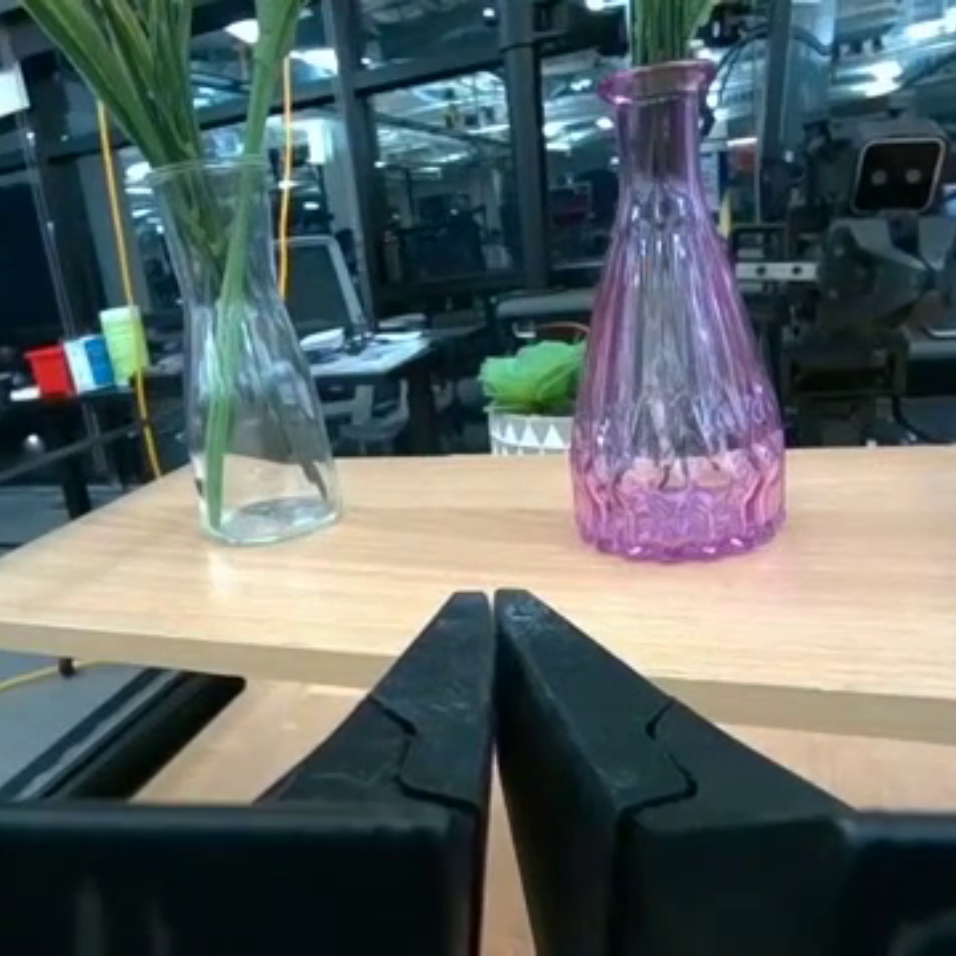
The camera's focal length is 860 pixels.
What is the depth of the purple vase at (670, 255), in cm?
25.4
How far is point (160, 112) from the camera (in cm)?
30.8
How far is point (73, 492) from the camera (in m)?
2.935
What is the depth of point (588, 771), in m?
0.065
